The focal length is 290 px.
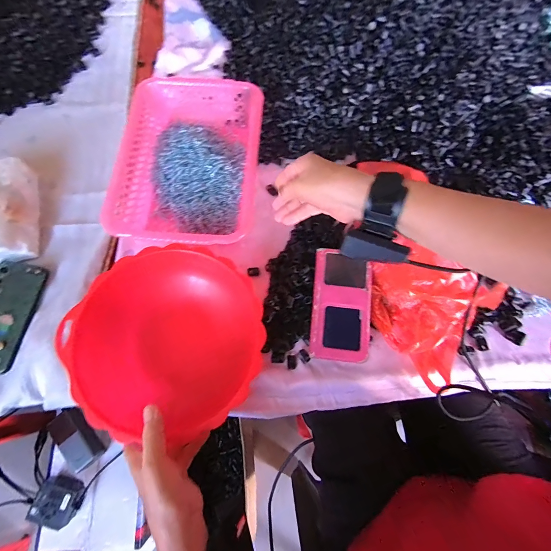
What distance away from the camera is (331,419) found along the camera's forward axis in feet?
1.813

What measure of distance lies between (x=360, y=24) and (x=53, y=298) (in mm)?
680

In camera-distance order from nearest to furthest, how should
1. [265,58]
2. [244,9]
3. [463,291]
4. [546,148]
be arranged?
1. [463,291]
2. [546,148]
3. [265,58]
4. [244,9]

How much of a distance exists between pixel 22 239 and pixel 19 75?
36.9 centimetres

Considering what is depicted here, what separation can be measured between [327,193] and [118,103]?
532 millimetres

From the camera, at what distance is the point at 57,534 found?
616mm

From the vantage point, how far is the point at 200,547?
297 millimetres

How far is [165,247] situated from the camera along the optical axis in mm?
418

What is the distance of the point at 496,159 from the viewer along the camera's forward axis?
0.513 metres

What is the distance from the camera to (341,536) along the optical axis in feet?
1.465

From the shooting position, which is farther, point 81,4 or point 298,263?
point 81,4

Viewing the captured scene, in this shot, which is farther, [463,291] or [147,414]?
[463,291]

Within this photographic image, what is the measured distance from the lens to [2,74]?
0.566 meters

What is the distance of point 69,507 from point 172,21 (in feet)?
3.514

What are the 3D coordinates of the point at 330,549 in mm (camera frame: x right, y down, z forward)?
(82, 409, 440)

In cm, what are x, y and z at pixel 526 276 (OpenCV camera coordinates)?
(22.8, 0.1, 26.8)

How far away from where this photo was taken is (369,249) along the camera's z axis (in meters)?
0.317

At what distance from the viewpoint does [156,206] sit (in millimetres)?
524

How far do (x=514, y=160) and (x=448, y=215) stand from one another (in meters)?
0.358

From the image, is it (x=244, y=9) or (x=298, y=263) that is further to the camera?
(x=244, y=9)

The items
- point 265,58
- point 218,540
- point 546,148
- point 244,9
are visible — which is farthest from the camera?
point 244,9

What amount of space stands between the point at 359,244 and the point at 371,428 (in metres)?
0.399

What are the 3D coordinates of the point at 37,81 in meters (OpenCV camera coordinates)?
(-0.473, -0.385, 0.585)
